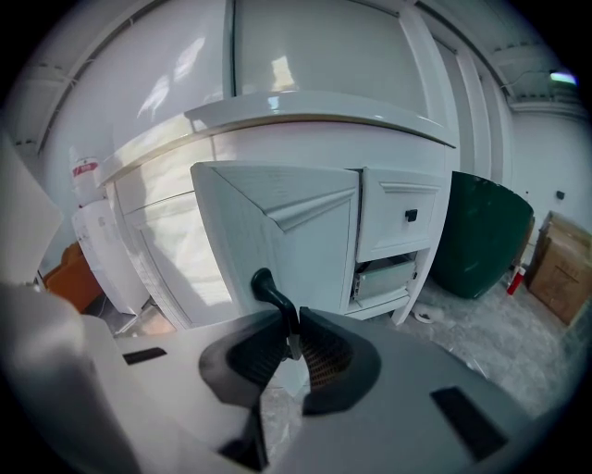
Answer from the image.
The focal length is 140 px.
1. At what distance from the camera does the spot at (326,123) appear in meters? Just the number.
0.204
2. Distance from camera: which is greater, the spot at (254,279) or the drawer at (405,218)? (Use N/A if it's out of view.)
drawer at (405,218)
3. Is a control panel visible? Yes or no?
no
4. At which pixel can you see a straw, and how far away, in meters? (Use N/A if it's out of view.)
N/A
